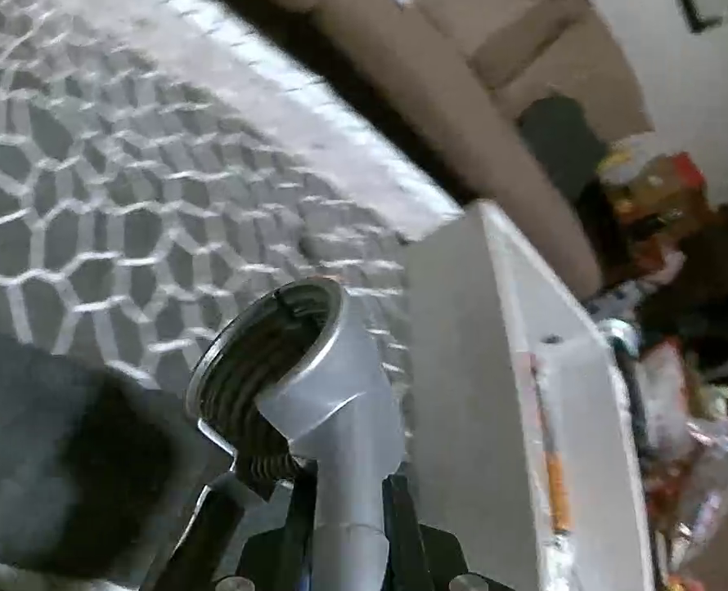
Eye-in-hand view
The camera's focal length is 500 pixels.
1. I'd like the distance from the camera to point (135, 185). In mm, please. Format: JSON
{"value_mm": 258}
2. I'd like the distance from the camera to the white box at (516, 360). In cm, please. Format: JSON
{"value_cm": 33}
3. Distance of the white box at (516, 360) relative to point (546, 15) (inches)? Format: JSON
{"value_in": 57}
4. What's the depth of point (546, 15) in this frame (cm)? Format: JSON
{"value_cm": 133}
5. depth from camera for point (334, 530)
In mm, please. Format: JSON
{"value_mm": 92}
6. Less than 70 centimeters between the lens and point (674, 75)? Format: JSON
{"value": false}
